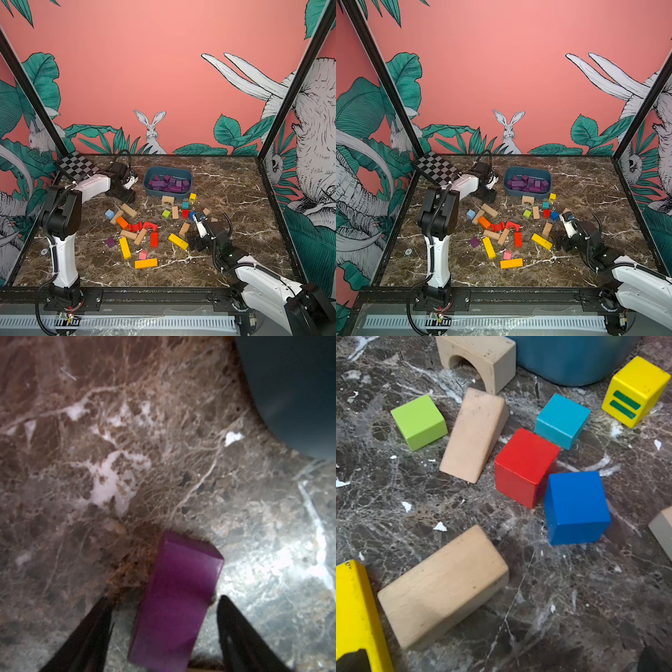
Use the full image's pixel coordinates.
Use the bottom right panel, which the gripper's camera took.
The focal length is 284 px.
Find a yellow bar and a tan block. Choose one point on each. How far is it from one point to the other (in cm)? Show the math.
Yellow bar: at (347, 640), depth ≈ 14.2 cm
Tan block: at (444, 586), depth ≈ 13.8 cm
Offset in the image plane ≈ 5.6 cm
Depth offset = 14.2 - 13.8 = 0.4 cm
Total distance = sqrt(offset in the image plane^2 + depth offset^2) = sqrt(5.6^2 + 0.4^2) = 5.6 cm
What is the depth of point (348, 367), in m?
0.25
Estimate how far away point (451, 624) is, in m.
0.15
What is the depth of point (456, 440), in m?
0.20
